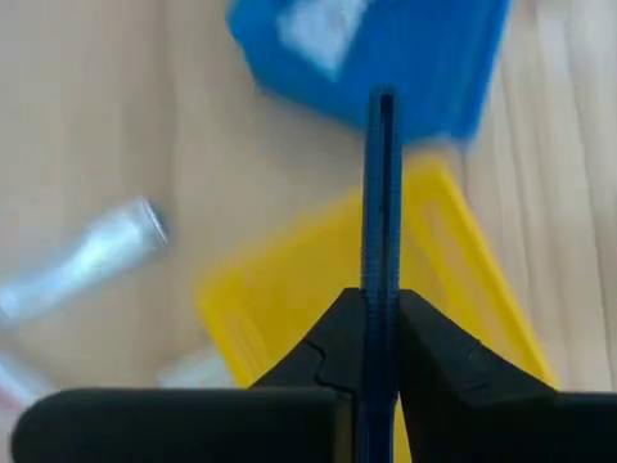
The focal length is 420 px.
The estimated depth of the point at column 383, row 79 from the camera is 235 millimetres.
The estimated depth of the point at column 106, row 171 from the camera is 201 millimetres.
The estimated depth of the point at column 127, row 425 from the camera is 37 millimetres.
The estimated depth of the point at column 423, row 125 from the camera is 175 millimetres.
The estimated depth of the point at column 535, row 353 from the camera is 175 millimetres.
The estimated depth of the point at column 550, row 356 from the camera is 237 millimetres.
